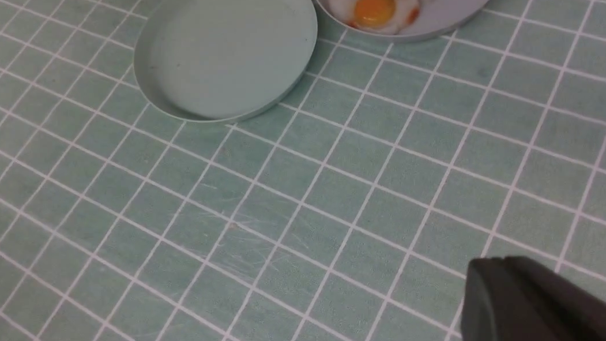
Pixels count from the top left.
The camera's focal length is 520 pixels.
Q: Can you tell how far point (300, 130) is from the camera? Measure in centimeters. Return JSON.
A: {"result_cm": 47.7}
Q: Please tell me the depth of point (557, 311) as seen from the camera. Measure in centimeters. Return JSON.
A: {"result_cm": 9.1}
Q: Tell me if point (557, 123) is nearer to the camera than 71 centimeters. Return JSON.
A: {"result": true}
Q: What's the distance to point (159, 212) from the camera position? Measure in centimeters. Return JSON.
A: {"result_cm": 46.8}
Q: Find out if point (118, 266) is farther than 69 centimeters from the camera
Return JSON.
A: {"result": false}
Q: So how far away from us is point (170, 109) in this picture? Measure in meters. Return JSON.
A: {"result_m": 0.505}
